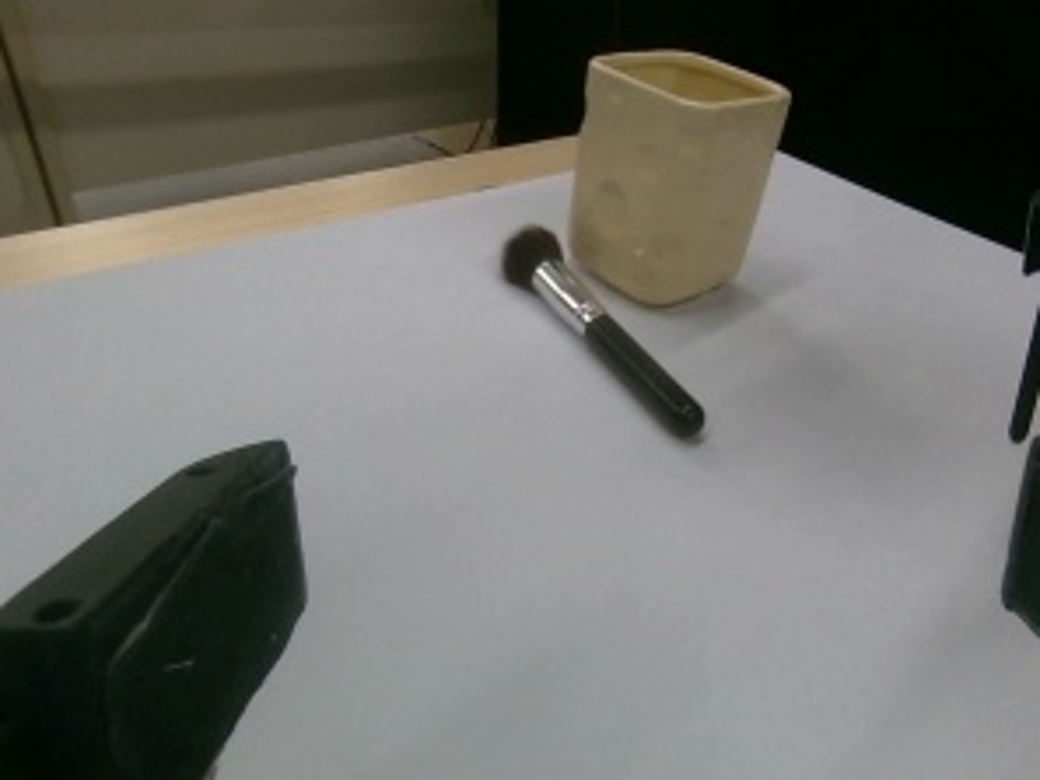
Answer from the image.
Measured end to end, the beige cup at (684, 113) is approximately 135 mm.
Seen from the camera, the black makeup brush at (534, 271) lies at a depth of 395 mm.
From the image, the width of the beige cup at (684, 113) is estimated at 95 mm.
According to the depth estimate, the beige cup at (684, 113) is 339 mm from the camera.
